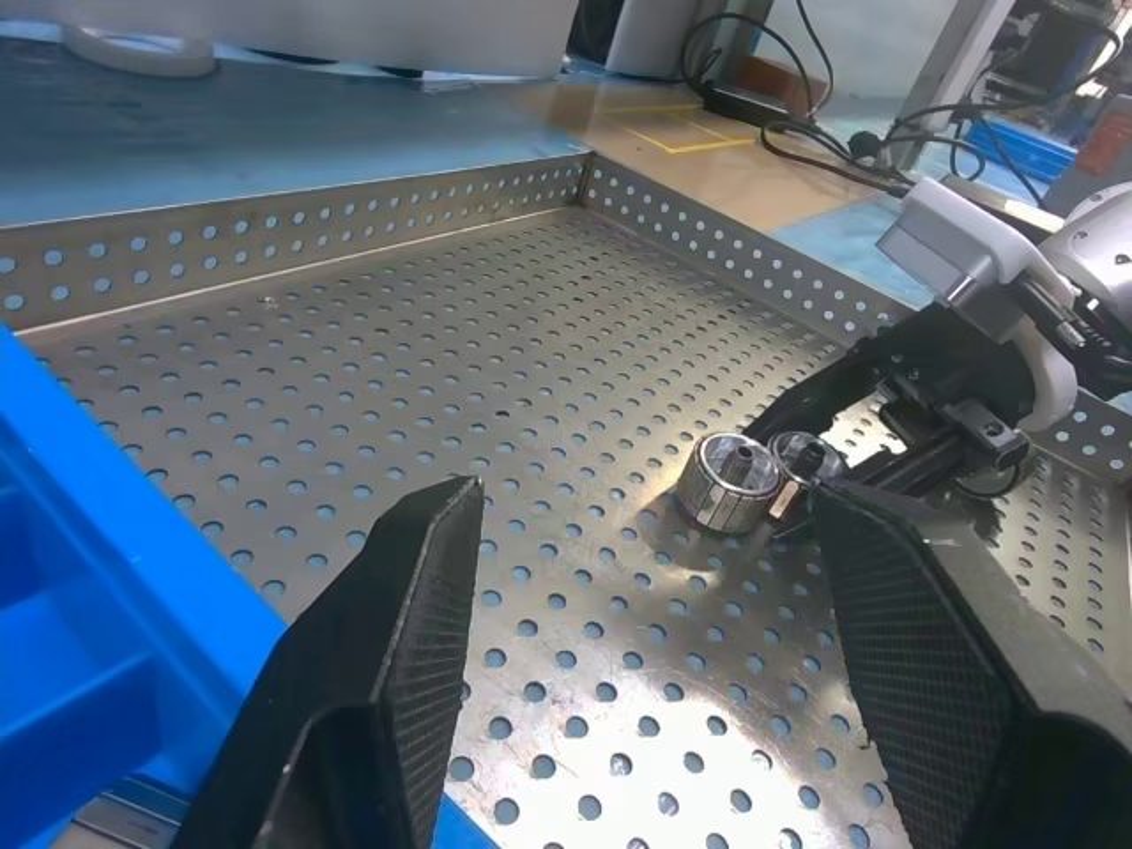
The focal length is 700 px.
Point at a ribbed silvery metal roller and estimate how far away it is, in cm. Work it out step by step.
Location: (729, 481)
Endpoints: (707, 525), (751, 438)
Span in the image = sqrt((751 - 707)^2 + (525 - 438)^2) = 97 px
Actual span ≈ 3.7 cm
Distance = focal length * actual span / span in the image = 700 * 3.7 / 97 = 26.7 cm
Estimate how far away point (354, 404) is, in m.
0.260
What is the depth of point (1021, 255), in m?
0.207
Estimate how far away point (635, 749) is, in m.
0.182
